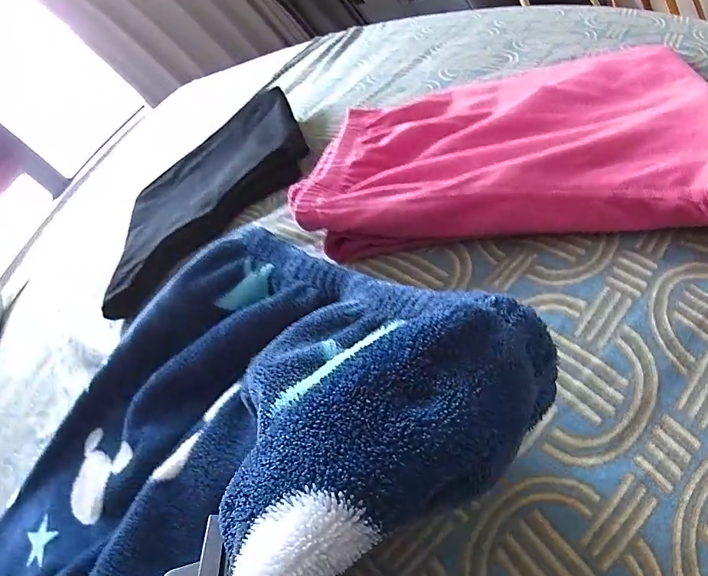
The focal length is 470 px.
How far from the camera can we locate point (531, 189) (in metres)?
0.247

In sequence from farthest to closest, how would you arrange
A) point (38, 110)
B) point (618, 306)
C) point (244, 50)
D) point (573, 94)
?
point (244, 50) > point (38, 110) > point (573, 94) > point (618, 306)

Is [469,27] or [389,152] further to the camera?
[469,27]

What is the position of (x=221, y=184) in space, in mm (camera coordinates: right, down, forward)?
(-137, -116, 493)

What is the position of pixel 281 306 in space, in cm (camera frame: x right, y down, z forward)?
(-4.0, 1.0, 25.9)

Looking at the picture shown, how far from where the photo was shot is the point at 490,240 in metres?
0.274

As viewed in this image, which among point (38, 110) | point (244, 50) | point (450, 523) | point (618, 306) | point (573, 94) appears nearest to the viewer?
point (450, 523)

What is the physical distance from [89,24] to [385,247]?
244.8 cm

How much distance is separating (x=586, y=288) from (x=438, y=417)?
6.61 inches

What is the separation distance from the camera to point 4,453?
0.485 metres

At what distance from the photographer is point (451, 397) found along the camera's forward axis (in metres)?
0.091

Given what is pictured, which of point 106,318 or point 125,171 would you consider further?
point 125,171

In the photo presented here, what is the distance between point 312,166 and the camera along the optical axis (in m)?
0.465

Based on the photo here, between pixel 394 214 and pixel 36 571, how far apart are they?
1.260ft

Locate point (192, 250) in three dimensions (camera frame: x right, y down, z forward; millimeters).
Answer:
(-165, -43, 473)

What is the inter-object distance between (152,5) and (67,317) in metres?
2.206

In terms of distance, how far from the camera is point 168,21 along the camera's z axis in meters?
2.124

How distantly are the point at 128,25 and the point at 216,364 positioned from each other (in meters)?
2.471

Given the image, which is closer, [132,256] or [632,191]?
[632,191]

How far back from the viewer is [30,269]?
1.142m

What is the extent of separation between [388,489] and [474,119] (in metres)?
0.322

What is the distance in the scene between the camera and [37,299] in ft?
2.819

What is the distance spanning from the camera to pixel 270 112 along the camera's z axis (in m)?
0.559
